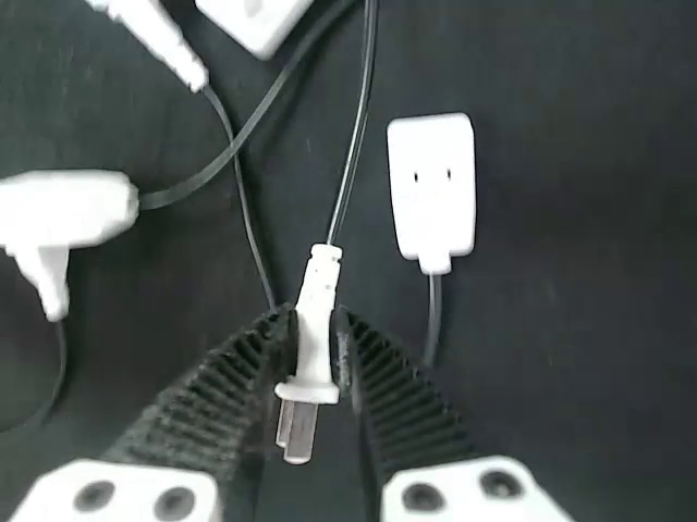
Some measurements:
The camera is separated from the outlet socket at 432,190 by 18.1 cm.
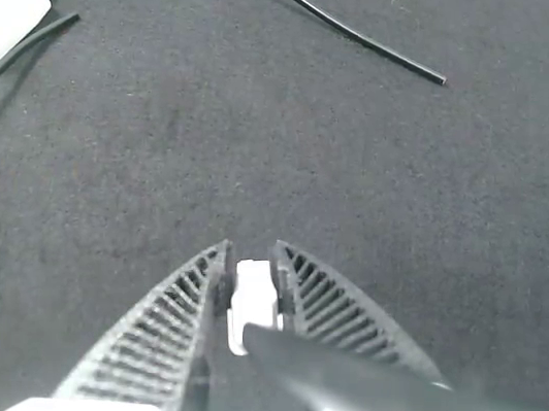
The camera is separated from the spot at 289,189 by 22.3 cm.
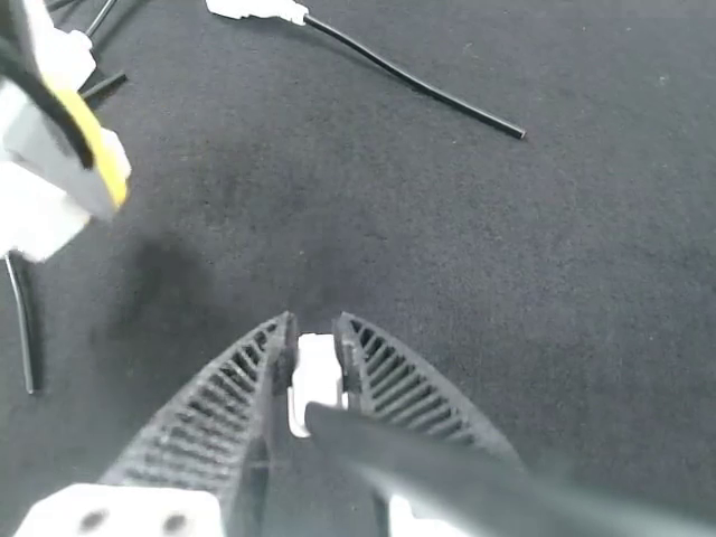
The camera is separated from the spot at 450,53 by 27.0 cm.
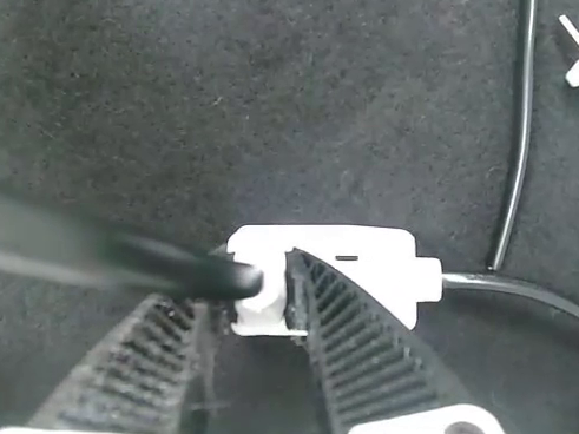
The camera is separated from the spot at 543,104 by 15.7 cm.
